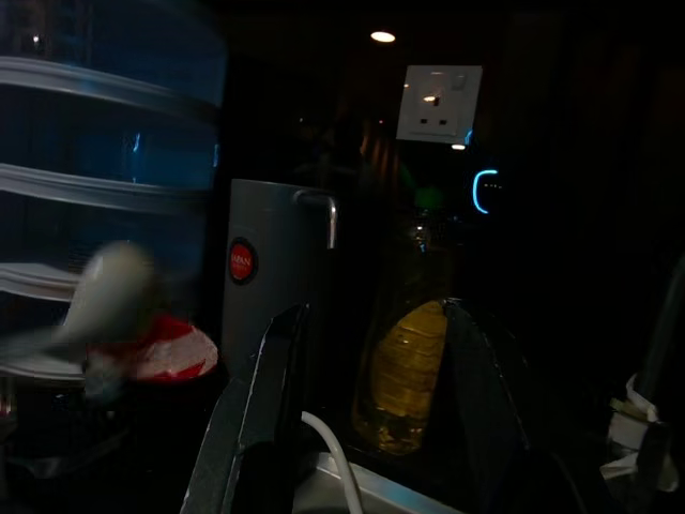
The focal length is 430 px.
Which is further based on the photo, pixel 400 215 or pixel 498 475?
pixel 400 215

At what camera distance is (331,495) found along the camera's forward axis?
0.40 metres

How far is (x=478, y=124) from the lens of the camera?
1.505ft

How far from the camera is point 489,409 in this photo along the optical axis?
7.9cm

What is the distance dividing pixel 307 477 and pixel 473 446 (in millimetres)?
383

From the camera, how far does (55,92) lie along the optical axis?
0.42 meters

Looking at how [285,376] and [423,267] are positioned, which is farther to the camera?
[423,267]

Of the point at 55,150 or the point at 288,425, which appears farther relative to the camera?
the point at 55,150

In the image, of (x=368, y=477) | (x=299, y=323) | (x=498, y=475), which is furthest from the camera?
(x=368, y=477)

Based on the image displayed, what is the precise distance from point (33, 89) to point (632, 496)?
0.63m

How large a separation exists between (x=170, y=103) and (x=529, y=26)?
38.1cm

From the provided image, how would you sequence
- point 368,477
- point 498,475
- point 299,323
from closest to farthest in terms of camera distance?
point 498,475 < point 299,323 < point 368,477

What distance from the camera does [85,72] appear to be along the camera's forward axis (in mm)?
415

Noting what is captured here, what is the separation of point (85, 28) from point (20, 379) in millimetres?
370

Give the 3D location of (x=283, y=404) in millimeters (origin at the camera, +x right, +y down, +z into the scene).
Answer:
(-10, 26, 73)

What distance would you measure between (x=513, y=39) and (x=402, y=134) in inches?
5.73

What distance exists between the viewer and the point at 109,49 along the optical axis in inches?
19.15

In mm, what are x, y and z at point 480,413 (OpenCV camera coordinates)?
(26, 32, 83)

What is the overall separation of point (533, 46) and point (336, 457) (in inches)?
17.89

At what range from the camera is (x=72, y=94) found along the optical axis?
416mm

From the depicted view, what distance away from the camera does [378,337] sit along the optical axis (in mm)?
464

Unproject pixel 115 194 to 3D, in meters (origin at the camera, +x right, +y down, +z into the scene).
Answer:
(-0.234, -0.056, 0.441)

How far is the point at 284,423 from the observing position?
0.07 metres
